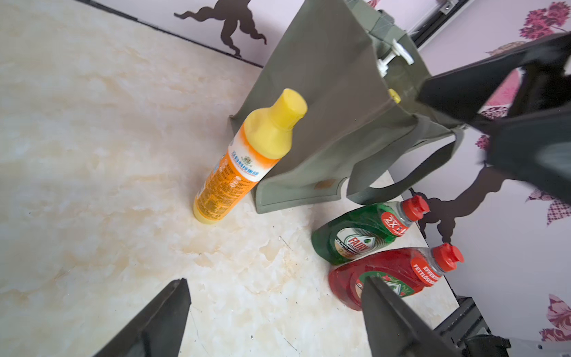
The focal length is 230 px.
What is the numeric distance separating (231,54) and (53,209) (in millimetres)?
555

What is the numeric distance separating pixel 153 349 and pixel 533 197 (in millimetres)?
866

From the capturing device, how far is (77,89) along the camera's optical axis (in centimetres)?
32.4

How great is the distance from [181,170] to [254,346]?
0.854 ft

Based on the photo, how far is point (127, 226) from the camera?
0.291 m

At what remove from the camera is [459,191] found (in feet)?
2.430

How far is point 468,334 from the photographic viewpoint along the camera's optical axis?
60.9cm

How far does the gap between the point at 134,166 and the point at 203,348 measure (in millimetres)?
246

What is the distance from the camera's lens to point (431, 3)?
739 millimetres

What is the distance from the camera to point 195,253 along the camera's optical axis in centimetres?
32.6

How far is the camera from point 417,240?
2.293 ft

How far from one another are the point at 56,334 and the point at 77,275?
0.049 meters

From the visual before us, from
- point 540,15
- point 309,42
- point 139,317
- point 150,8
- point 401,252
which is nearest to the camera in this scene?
point 139,317

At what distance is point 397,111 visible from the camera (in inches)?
9.79

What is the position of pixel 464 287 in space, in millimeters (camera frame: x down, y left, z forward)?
(302, -536, 739)

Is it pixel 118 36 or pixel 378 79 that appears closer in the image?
pixel 378 79

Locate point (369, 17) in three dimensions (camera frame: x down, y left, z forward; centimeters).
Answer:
(-25.8, -14.3, 38.2)

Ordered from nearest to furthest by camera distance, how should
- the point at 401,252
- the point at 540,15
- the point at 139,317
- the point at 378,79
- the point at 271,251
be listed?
1. the point at 139,317
2. the point at 378,79
3. the point at 401,252
4. the point at 271,251
5. the point at 540,15

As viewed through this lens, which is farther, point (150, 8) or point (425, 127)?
point (150, 8)

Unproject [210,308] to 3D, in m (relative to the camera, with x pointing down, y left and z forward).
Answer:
(0.159, 0.099, 0.308)

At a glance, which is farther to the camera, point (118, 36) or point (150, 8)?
point (150, 8)

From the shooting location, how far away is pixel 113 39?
0.400 metres

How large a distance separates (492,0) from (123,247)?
3.471 ft
